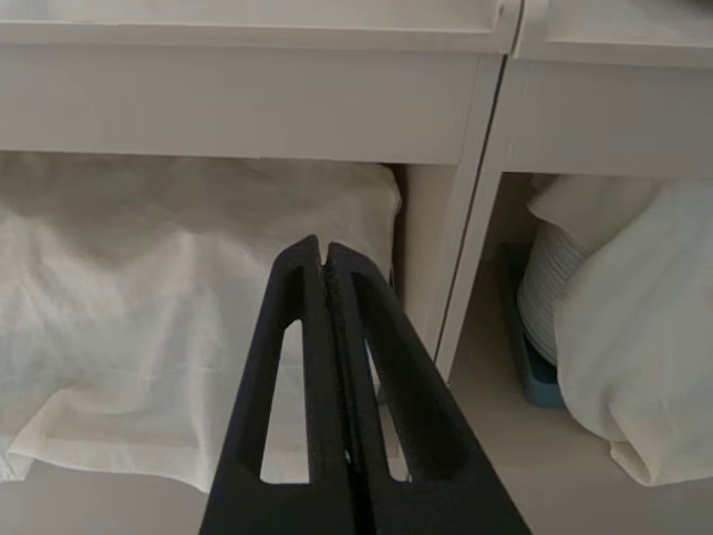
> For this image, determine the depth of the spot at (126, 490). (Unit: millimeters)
I'd estimate 826 mm.
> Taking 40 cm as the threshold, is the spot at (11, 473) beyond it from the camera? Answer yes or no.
Yes
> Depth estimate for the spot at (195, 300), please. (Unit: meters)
The depth is 0.732 m.
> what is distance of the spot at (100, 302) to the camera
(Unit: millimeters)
Maybe 736 mm.
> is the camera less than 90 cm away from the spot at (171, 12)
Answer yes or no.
Yes
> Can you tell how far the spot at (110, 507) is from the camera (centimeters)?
Around 85.7 cm.
